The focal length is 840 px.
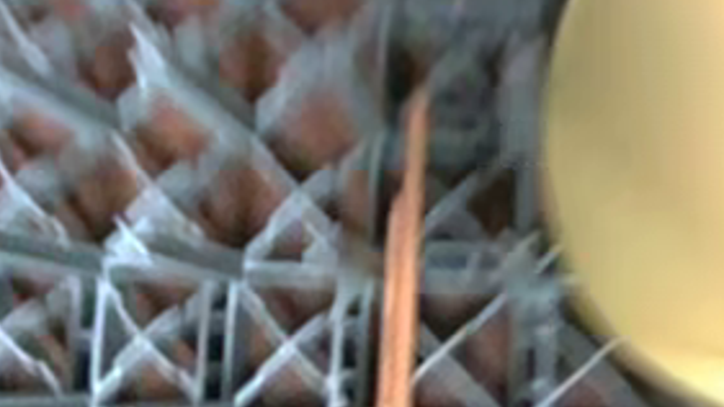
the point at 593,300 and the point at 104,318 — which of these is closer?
the point at 593,300

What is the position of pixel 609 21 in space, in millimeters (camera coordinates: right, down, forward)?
(75, -55, 254)

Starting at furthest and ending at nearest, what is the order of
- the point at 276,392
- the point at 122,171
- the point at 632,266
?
the point at 122,171 → the point at 276,392 → the point at 632,266

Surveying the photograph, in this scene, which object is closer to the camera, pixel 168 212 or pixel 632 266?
pixel 632 266

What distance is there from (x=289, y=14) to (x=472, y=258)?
4.54 inches

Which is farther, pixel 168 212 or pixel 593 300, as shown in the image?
pixel 168 212

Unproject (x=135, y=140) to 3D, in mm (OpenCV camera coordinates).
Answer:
(-82, -22, 329)

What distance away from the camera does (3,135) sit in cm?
33.7

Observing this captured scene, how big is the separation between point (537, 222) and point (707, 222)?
9.1 cm

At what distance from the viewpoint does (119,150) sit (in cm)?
32.9

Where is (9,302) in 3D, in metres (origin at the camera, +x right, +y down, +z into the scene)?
(-0.128, 0.038, 0.324)

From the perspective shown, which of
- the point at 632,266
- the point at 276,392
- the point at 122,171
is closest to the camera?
the point at 632,266

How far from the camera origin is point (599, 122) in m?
0.250

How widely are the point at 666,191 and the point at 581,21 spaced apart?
0.231 ft

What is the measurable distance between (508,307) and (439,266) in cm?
2.9

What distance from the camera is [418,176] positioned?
0.300 metres

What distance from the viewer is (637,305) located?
221mm

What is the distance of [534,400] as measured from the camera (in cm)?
28.2

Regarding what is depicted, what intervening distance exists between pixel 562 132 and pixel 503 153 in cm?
3.8

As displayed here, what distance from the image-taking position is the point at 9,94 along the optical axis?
337 millimetres

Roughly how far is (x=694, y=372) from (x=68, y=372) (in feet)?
0.727

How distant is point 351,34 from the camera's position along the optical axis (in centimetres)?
32.2

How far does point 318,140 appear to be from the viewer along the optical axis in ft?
1.041
